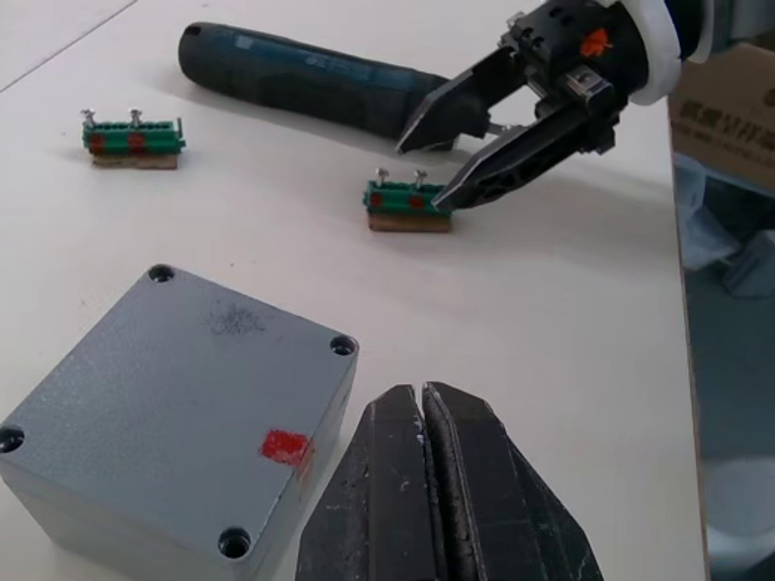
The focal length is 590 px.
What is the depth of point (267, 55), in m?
0.33
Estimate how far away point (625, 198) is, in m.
0.36
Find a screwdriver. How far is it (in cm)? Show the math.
Position in the image: (249, 66)
Edge pixels: (180, 48), (417, 107)
Span in the image = sqrt((417 - 180)**2 + (107 - 48)**2) = 244 px
Actual span ~ 14.2 cm
Distance = focal length * actual span / span in the image = 590 * 14.2 / 244 = 34.3 cm
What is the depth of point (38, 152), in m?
0.30
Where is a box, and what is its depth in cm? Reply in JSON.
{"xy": [772, 134], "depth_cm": 120.4}
